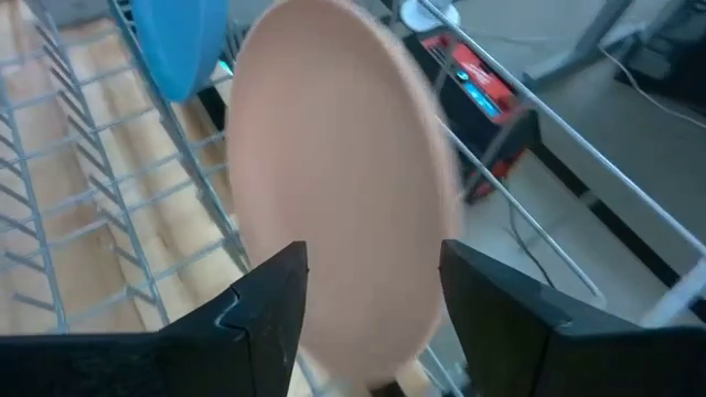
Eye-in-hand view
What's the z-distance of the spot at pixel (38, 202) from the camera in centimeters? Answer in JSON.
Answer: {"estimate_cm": 33.6}
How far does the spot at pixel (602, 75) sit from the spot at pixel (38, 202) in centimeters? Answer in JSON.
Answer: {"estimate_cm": 206.5}
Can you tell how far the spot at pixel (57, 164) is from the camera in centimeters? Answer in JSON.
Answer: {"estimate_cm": 35.7}
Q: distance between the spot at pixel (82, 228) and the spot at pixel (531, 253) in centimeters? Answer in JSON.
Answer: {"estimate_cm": 127.1}
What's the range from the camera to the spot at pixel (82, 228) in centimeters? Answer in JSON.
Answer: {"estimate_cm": 32.1}
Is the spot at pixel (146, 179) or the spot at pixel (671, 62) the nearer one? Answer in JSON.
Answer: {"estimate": "spot at pixel (146, 179)"}
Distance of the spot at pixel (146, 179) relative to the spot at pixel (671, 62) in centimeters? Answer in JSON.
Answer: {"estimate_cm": 201.4}
